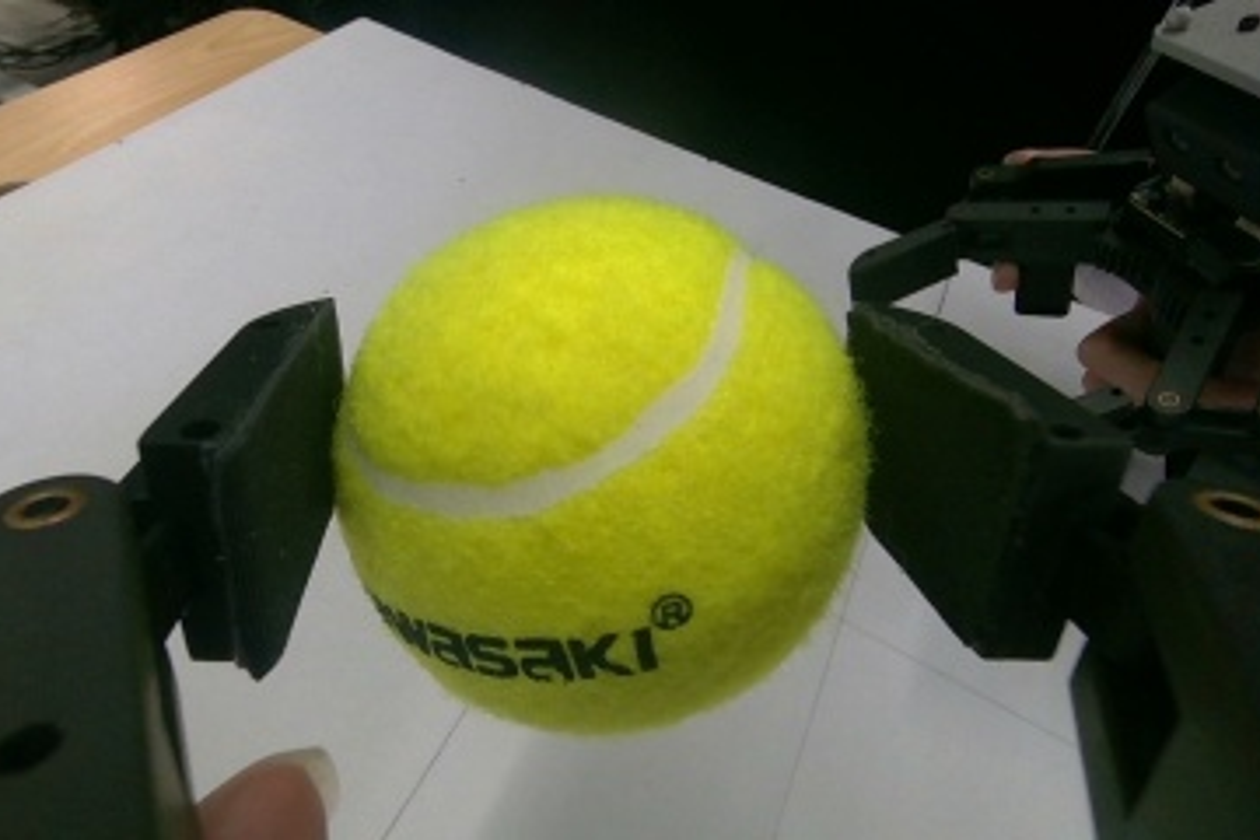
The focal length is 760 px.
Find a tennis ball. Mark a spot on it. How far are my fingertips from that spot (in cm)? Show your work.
Where the fingertips would meet: pixel (576, 387), depth ~ 10.8 cm
Tennis ball: pixel (600, 446), depth ~ 6.4 cm
Ahead = object depth - fingertip depth = 6.4 - 10.8 = -4.4 cm
Right of the fingertips ~ 0.0 cm
Down from the fingertips ~ 0.7 cm
Straight-line distance = sqrt(ahead**2 + right**2 + down**2) = sqrt((-4.4)**2 + 0.0**2 + 0.7**2) = 4.5 cm
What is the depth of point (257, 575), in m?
0.077
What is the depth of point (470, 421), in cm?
6.7
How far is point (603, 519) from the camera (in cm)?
6.4
